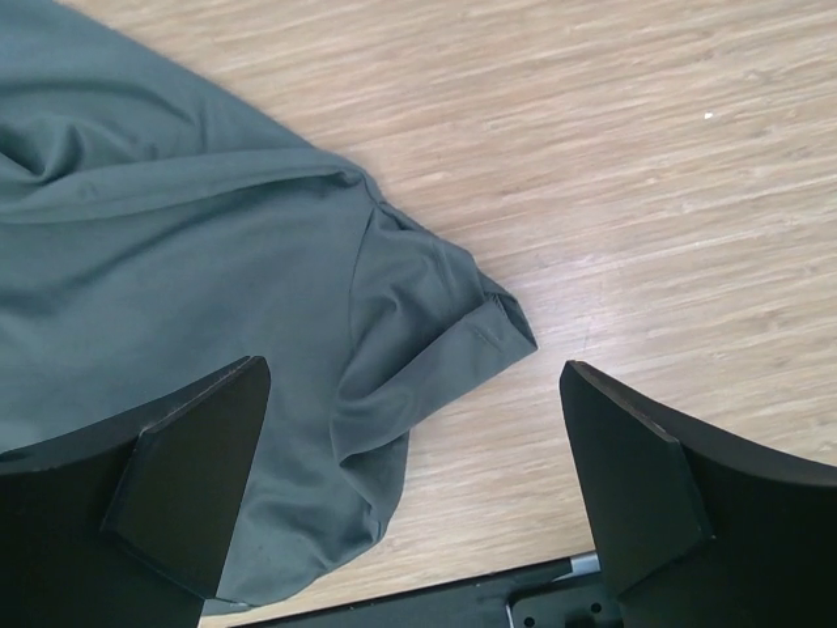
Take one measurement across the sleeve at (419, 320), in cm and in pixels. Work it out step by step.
Physical span: about 12.3 cm
Edges: (331, 425), (471, 259)
Apparent span = sqrt((471 - 331)^2 + (425 - 259)^2) = 217 px
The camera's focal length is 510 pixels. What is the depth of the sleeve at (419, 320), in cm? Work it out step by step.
Distance = focal length * physical span / apparent span = 510 * 12.3 / 217 = 28.9 cm
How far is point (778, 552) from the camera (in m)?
0.06
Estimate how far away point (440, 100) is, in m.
0.30
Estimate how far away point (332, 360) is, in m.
0.31
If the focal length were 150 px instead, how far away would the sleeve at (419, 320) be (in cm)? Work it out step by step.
Distance = focal length * physical span / apparent span = 150 * 12.3 / 217 = 8.5 cm
